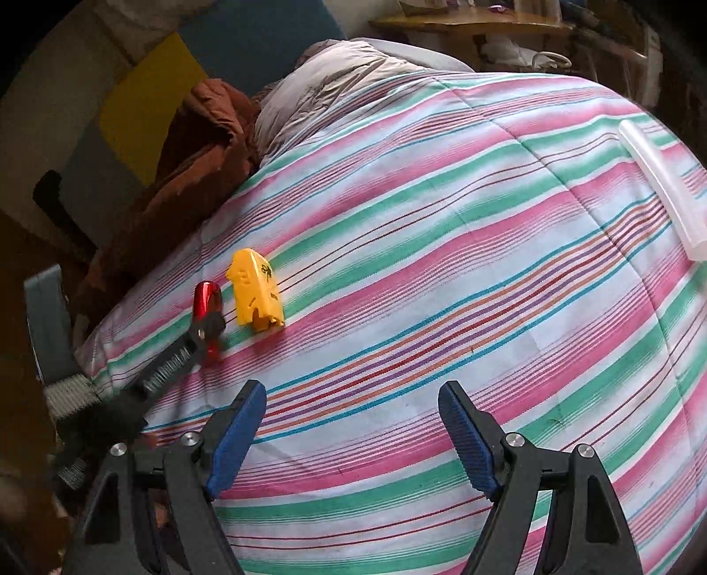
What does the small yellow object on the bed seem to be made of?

Plastic

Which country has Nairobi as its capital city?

Kenya

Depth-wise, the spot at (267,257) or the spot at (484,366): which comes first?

spot at (484,366)

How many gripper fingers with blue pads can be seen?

There are two gripper fingers with blue pads.

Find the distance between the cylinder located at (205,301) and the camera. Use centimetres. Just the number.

20.3

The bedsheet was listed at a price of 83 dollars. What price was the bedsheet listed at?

83 dollars

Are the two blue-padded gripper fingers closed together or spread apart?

The gripper fingers are spread apart.

